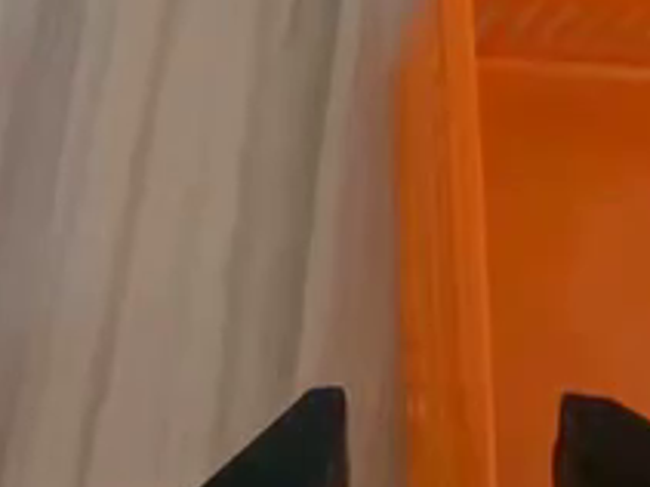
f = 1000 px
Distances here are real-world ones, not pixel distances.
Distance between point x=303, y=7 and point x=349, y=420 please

Close to 141 millimetres.

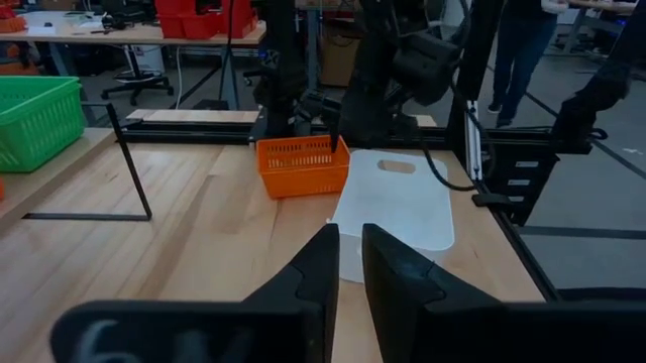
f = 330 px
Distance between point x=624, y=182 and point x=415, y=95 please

Close to 2752 millimetres.

